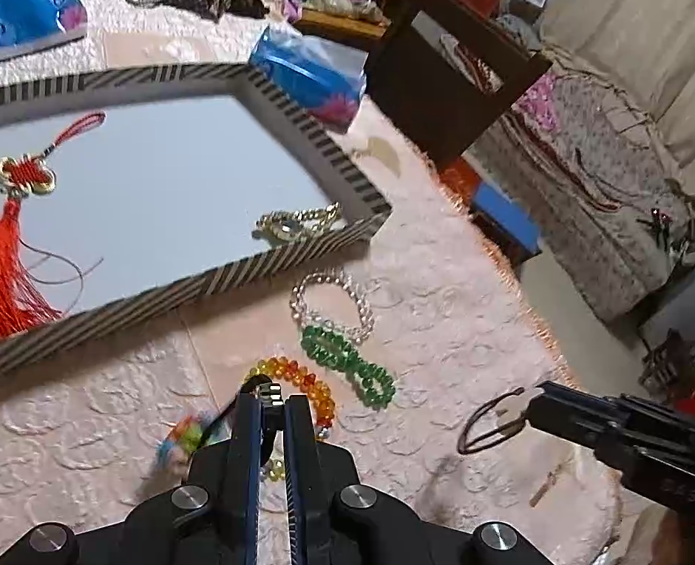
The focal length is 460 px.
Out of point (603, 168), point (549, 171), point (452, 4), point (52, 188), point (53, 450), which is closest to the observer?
point (53, 450)

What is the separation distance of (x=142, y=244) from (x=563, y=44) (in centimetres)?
359.6

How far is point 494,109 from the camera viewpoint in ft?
2.824

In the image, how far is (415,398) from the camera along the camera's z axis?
1.045ft

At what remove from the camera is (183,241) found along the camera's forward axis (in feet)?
0.983

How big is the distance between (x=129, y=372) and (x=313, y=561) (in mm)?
200

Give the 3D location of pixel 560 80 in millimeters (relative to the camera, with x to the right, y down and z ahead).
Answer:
(1572, -1416, 2776)

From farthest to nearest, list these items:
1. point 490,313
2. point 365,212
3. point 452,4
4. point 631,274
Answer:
point 631,274 → point 452,4 → point 490,313 → point 365,212

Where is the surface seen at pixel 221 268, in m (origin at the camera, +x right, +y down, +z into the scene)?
(-0.073, -0.008, 0.257)

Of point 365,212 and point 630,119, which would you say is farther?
point 630,119

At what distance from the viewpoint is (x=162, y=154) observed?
0.339 m

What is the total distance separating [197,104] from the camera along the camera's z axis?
1.321ft

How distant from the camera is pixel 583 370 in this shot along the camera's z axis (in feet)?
6.452

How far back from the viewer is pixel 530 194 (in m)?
2.481

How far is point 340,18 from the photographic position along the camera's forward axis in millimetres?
1979

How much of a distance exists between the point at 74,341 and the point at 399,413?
213 mm

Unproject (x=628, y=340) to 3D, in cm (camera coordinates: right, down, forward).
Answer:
(178.0, 32.9, 244.2)

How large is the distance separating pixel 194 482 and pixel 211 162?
326mm

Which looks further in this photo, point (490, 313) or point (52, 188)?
point (490, 313)

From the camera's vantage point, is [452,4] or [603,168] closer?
[452,4]

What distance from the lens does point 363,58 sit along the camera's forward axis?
462 millimetres

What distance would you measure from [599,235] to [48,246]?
2.542 metres

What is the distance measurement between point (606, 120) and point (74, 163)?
3202 mm
